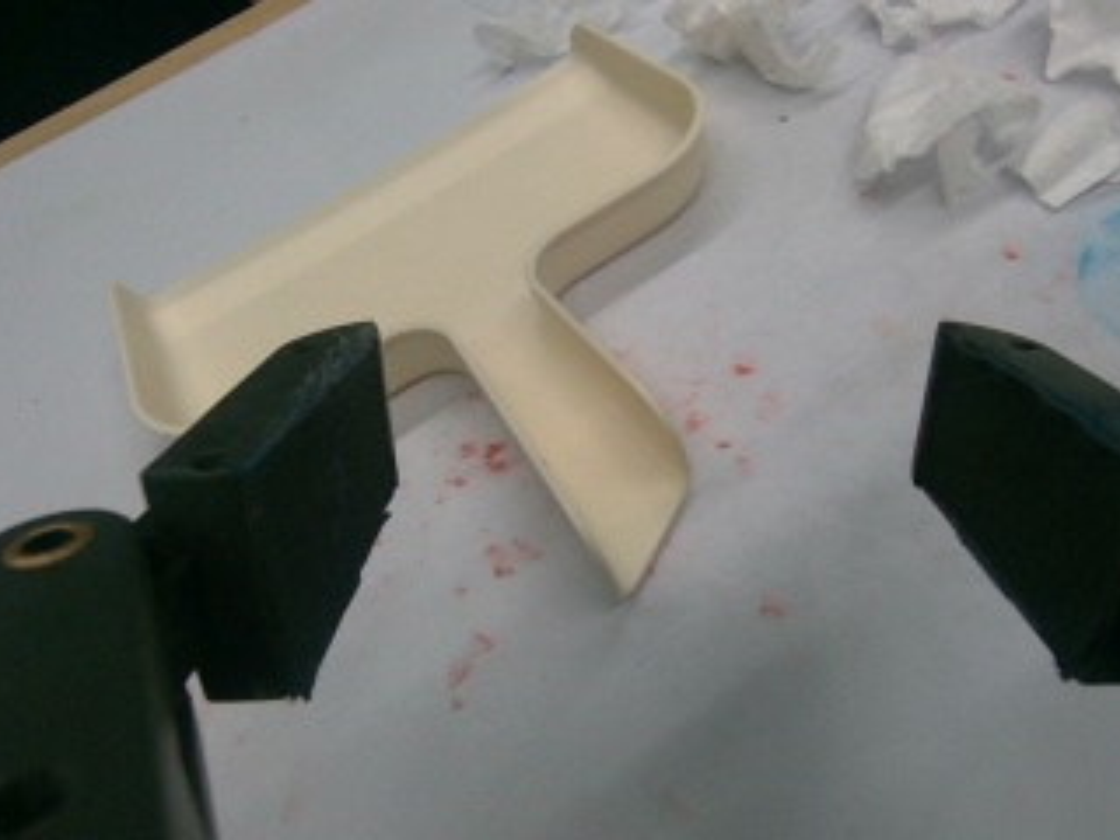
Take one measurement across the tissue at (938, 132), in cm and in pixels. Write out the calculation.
Physical span ≈ 3.8 cm
Opposite edges: (871, 115), (1017, 152)
Span in the image = √((1017 − 871)² + (152 − 115)²) = 151 px
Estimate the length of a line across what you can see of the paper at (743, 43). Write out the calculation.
Physical span ≈ 4.7 cm
Opposite edges: (687, 43), (834, 43)
Span in the image = 834 − 687 = 147 px
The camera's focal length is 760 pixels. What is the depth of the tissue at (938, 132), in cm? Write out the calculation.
Distance = focal length × physical span ÷ span in the image = 760 × 3.8 ÷ 151 = 19.1 cm
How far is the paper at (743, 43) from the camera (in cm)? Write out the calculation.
Distance = focal length × physical span ÷ span in the image = 760 × 4.7 ÷ 147 = 24.3 cm
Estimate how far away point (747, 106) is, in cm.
23.4
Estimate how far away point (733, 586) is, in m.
0.144
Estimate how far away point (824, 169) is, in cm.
20.8
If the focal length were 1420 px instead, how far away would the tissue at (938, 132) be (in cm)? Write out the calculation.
Distance = focal length × physical span ÷ span in the image = 1420 × 3.8 ÷ 151 = 35.7 cm
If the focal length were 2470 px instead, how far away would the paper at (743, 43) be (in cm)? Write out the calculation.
Distance = focal length × physical span ÷ span in the image = 2470 × 4.7 ÷ 147 = 79.0 cm
